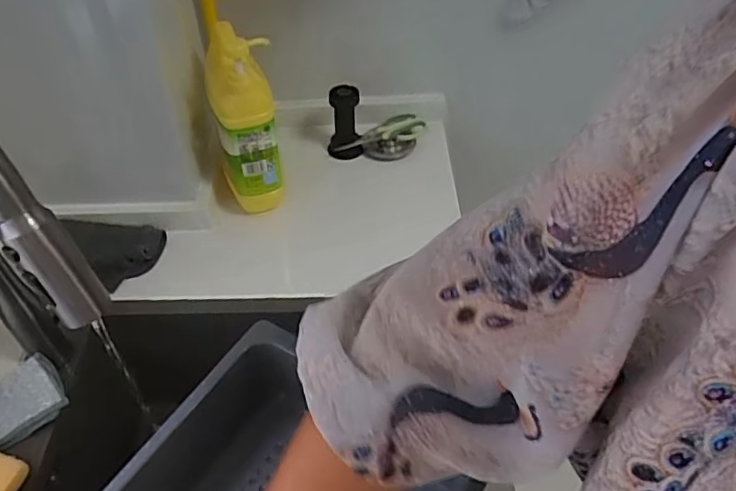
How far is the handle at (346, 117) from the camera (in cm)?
88.5
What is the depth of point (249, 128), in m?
0.72
